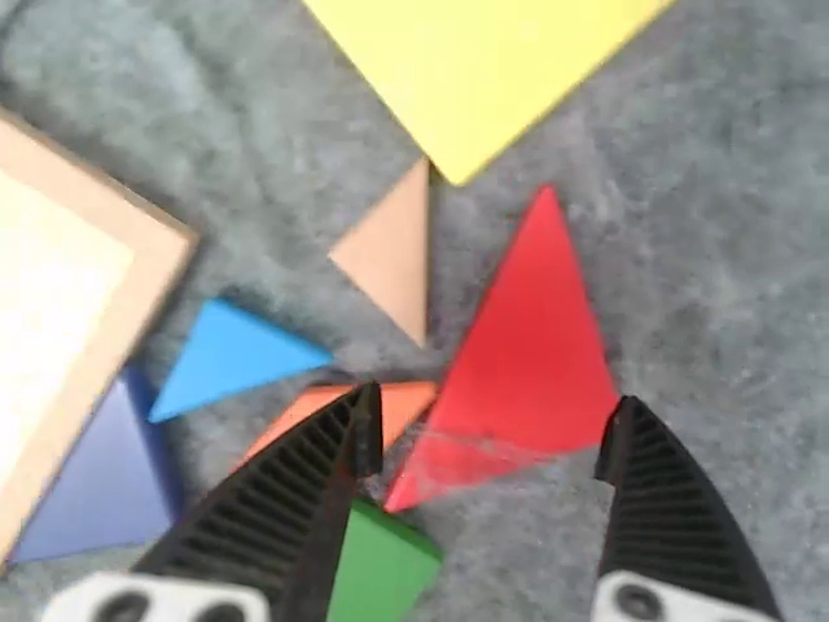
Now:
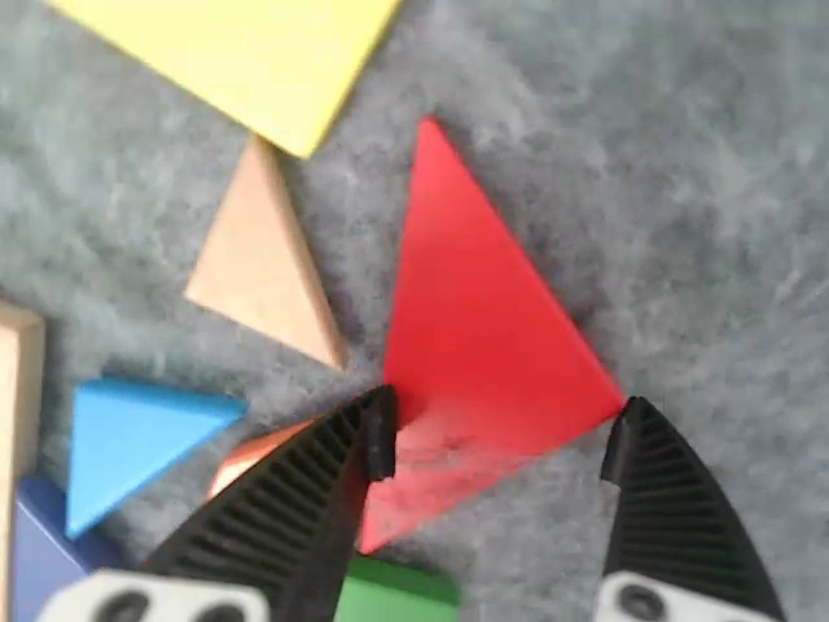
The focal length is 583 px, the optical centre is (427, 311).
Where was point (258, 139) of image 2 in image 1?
[426, 163]
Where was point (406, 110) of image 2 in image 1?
[525, 176]
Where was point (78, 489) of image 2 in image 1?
[174, 382]
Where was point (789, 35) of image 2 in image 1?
[783, 211]
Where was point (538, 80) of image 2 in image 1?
[620, 186]
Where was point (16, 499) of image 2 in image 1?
[114, 377]
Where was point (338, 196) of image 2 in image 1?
[458, 219]
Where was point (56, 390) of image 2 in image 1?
[177, 297]
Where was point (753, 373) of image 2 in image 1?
[701, 436]
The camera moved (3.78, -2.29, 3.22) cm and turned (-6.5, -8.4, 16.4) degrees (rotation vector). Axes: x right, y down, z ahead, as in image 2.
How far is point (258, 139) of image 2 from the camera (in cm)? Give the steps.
Match in image 1: (426, 163)
Lens distortion: small
With the camera's turn undone = (426, 163) rotated by (6.5, 8.4, -16.4) degrees = (459, 84)
Parallax in x = 459 - 258 = 201 px
Pixels from centre = 459 - 427 = 32 px
Depth = (focal length * move right - pixels from centre * move ahead) / parallax = (583 * 3.78 - 32 * 3.22) / 201 = (2203.74 - 103.04) / 201 = 2100.7 / 201 = 10.5 cm
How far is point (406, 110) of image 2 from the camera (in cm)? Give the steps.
Match in image 1: (525, 176)
Lens distortion: small
With the camera's turn undone = (525, 176) rotated by (6.5, 8.4, -16.4) degrees = (564, 63)
Parallax in x = 564 - 406 = 158 px
Pixels from centre = 564 - 427 = 137 px
Depth = (focal length * move right - pixels from centre * move ahead) / parallax = (583 * 3.78 - 137 * 3.22) / 158 = (2203.74 - 441.14) / 158 = 1762.6 / 158 = 11.2 cm
